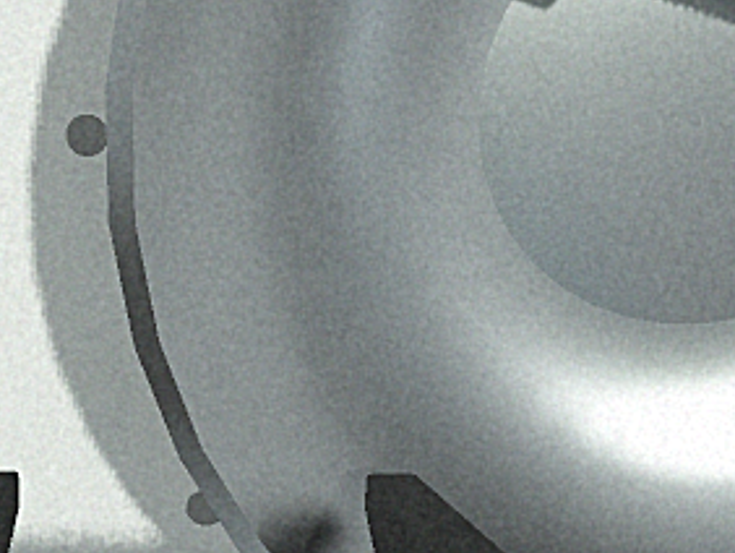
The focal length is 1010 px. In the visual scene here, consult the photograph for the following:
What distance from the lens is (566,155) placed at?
0.527 ft

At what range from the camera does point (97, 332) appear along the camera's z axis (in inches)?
6.43

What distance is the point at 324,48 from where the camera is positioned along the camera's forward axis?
5.62 inches

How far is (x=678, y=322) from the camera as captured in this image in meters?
0.171

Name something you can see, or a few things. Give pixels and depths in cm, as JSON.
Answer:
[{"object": "bowl", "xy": [616, 173], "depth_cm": 16.2}]

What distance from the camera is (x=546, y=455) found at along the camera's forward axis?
16.6 centimetres

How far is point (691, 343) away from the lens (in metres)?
0.172

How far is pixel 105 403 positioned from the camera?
167 mm

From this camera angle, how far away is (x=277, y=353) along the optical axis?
5.58 inches
